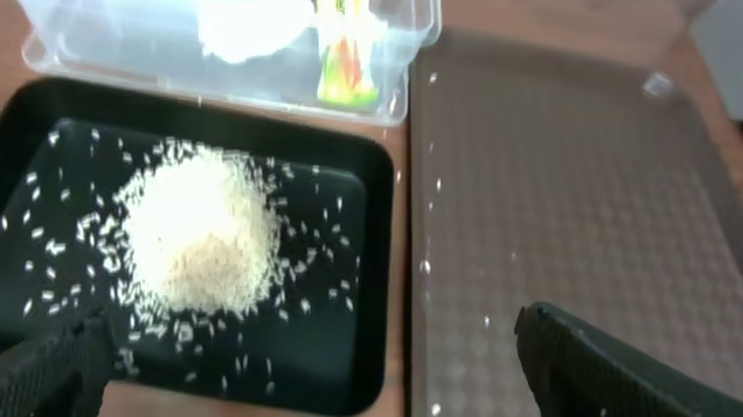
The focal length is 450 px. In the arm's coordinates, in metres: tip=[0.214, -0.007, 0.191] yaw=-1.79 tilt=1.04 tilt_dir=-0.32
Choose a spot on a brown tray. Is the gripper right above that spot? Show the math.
Brown tray: pixel (578, 216)
Where the gripper would land: (254, 410)
Offset right in the picture ≈ 0.257 m
Offset up in the picture ≈ 0.146 m
Picture right, in the arm's axes = (cos(yaw), sin(yaw)) = (cos(-1.79), sin(-1.79)) = (-0.217, -0.976)
Picture up, in the arm's axes = (-sin(yaw), cos(yaw)) = (0.976, -0.217)
Move = offset right × picture right + offset up × picture up = 0.257 × (-0.217, -0.976) + 0.146 × (0.976, -0.217) = (0.087, -0.283) m
Goal = tip + move = (0.214, -0.007) + (0.087, -0.283) = (0.301, -0.290) m
Distance to move = √(0.087² + (-0.283)²) = 0.296 m
Lined up (within 0.02 m)? 0.296 ≥ 0.02, so no
